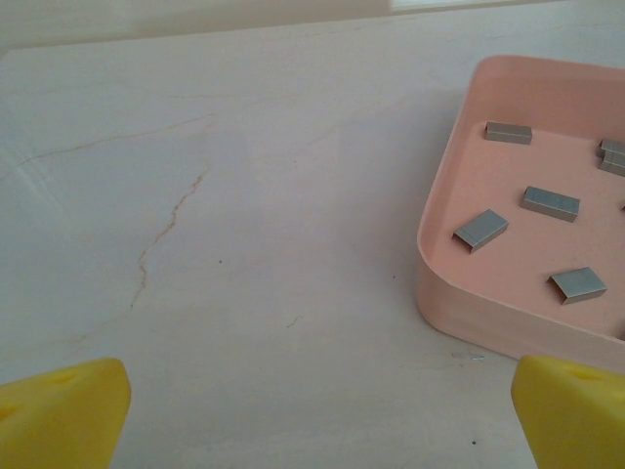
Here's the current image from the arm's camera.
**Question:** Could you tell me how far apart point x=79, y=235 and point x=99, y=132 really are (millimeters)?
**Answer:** 102

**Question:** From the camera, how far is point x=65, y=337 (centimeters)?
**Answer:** 16.9

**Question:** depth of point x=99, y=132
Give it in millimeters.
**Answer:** 274

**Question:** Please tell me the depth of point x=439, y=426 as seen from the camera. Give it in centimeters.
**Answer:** 13.9

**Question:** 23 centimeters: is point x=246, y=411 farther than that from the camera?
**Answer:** no

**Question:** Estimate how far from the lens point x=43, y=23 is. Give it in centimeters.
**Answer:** 37.5

